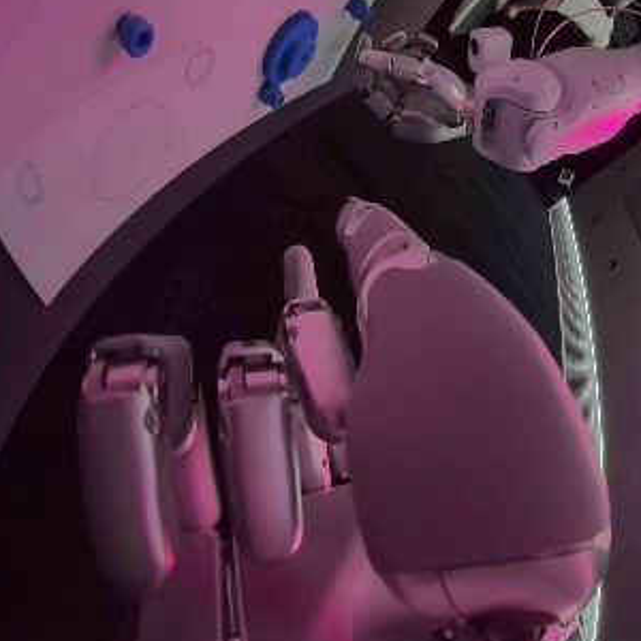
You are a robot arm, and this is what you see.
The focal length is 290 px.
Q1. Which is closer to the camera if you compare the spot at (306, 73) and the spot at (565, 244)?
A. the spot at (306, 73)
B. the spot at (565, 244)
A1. A

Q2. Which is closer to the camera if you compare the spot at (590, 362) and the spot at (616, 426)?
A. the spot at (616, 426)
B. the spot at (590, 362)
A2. A

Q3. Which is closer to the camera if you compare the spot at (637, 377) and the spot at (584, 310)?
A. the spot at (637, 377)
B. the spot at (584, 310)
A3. A

